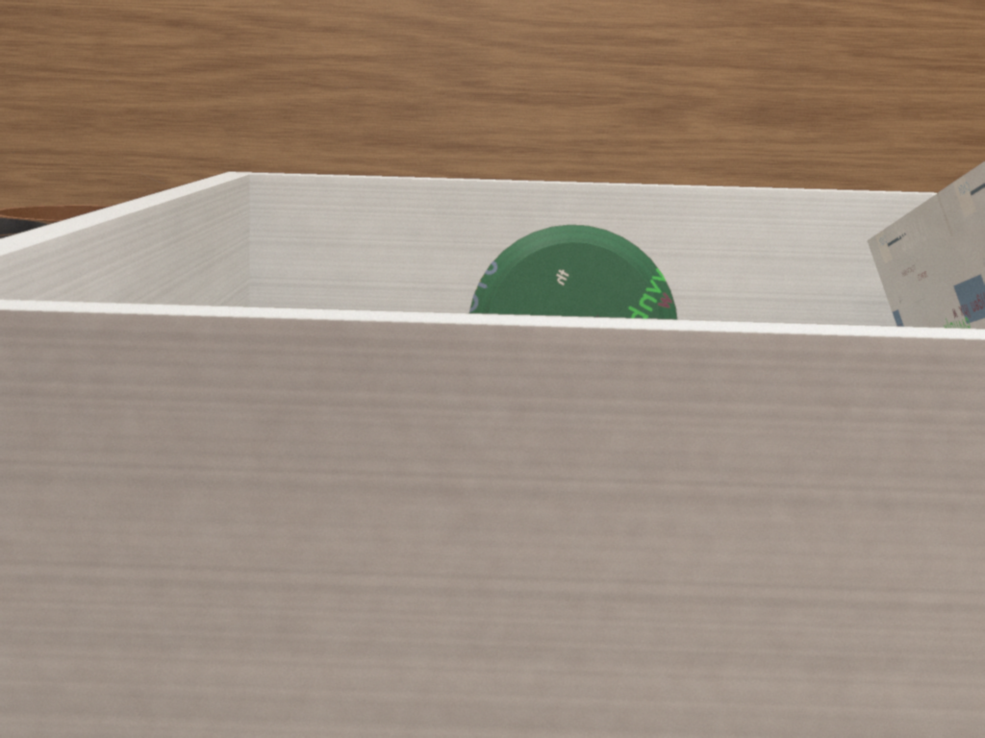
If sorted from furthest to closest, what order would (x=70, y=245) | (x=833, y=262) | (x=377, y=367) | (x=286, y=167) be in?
1. (x=286, y=167)
2. (x=833, y=262)
3. (x=70, y=245)
4. (x=377, y=367)

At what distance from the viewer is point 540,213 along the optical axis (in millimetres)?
634

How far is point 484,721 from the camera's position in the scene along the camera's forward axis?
0.262m

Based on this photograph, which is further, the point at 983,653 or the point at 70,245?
the point at 70,245

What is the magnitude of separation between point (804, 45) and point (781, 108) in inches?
1.69

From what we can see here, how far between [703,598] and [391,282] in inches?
15.67

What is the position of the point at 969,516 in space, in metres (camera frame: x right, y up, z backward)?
(0.079, -0.025, -0.254)

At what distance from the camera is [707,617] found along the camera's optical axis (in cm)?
25.8

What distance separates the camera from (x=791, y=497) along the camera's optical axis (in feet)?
0.833

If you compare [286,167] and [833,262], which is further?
[286,167]

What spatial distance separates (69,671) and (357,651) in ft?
0.162

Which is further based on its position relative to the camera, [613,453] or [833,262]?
[833,262]

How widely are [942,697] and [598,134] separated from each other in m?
0.774

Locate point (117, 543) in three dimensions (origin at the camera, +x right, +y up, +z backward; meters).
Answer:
(-0.063, -0.029, -0.257)

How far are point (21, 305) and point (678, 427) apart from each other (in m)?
0.111

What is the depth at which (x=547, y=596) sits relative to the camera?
25.7 cm

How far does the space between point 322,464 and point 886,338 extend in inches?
3.73

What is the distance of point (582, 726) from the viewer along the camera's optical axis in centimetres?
26.2

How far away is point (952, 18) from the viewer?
1.017 meters

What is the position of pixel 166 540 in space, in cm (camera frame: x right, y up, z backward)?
(-5.5, -2.9, -25.6)

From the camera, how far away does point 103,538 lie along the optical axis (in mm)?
257

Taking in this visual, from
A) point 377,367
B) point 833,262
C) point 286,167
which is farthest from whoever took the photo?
point 286,167

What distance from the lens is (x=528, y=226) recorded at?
63.5 cm
